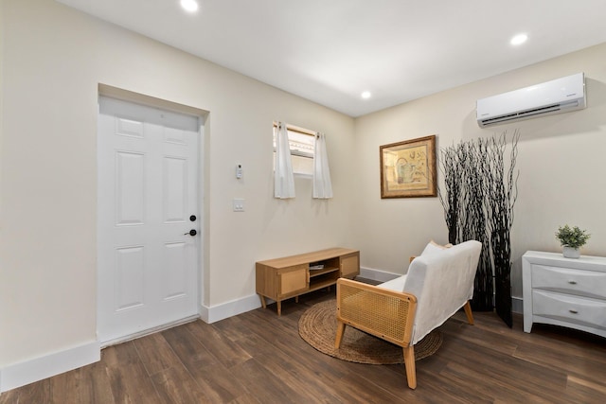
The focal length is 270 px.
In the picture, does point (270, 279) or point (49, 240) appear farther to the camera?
point (270, 279)

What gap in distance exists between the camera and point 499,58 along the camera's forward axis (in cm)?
271

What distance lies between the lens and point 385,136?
409 cm

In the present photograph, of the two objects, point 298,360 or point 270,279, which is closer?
point 298,360

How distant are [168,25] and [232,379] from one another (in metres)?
2.76

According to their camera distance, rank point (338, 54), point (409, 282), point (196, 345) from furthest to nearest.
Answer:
point (338, 54)
point (196, 345)
point (409, 282)

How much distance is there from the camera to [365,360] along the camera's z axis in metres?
2.01

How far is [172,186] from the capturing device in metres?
2.63

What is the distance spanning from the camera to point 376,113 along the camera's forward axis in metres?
4.22

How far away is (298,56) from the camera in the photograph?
265cm

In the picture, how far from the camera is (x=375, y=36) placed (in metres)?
2.35

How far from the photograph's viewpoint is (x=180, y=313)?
269cm

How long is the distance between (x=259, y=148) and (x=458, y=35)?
2.20 metres

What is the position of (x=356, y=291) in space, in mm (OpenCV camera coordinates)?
(412, 692, 2057)

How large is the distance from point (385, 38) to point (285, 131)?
1476 mm

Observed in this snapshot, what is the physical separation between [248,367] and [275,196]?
1.86 metres

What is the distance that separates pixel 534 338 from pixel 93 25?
4456 mm

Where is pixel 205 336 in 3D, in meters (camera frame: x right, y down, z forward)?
(-0.87, 1.20, 2.39)

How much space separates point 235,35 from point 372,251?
3.40 metres

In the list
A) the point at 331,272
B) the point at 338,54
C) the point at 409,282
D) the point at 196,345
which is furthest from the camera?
the point at 331,272

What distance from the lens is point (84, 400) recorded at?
1.61m

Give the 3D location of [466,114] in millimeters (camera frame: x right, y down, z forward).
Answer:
(2006, -1081, 3281)

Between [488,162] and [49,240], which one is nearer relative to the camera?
[49,240]
